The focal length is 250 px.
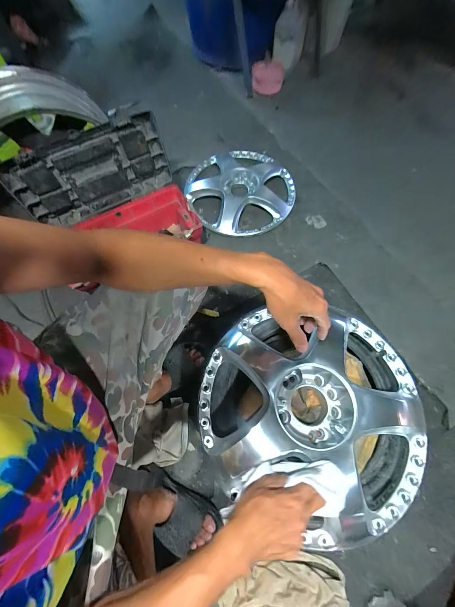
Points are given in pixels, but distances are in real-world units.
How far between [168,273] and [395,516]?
561 millimetres

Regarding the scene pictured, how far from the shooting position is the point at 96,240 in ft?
1.005

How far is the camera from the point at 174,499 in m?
0.593

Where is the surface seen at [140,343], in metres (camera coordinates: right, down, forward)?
(-0.128, 0.059, 0.367)

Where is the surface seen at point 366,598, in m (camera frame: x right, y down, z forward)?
(0.313, 0.667, 0.563)

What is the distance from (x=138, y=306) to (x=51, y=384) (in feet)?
0.472

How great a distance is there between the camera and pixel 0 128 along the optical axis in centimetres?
68.6

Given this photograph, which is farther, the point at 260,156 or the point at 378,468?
the point at 260,156

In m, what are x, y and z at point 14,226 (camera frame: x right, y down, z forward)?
(-0.206, -0.074, 0.240)

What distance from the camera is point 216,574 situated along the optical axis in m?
0.290

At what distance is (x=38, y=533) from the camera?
192 mm

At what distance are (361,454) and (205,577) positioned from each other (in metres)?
0.358

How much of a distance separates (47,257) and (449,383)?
0.983 m

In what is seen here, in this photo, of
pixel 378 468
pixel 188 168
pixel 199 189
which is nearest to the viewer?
pixel 378 468

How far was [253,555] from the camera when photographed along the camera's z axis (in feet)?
1.034

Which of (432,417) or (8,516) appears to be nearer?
(8,516)

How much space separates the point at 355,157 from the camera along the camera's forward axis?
128.8 cm

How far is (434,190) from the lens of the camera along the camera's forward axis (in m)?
1.054

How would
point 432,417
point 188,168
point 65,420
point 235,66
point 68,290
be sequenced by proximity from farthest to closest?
1. point 235,66
2. point 188,168
3. point 68,290
4. point 432,417
5. point 65,420

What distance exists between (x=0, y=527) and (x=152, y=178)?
86.9cm

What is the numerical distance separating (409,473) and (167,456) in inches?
21.48

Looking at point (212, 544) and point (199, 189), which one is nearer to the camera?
point (212, 544)

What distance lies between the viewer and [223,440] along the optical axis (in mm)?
470
